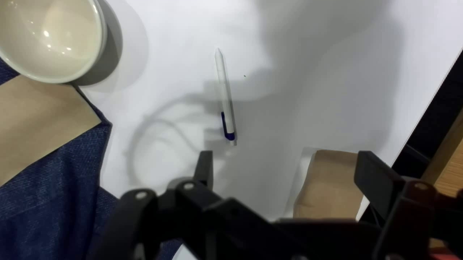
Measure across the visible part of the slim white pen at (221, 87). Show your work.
Real size ≈ 14.0 cm
Edge pixels: (215, 51), (232, 144)
Size in pixels = √((232 − 215)² + (144 − 51)²) = 95 px
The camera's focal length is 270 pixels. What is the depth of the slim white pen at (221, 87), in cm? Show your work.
Depth = focal length × real size ÷ size in pixels = 270 × 14.0 ÷ 95 = 39.8 cm
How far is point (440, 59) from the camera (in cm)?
37.1
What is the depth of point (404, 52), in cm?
36.7
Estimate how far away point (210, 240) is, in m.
0.097
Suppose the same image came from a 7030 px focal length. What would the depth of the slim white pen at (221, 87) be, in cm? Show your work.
Depth = focal length × real size ÷ size in pixels = 7030 × 14.0 ÷ 95 = 1036.0 cm
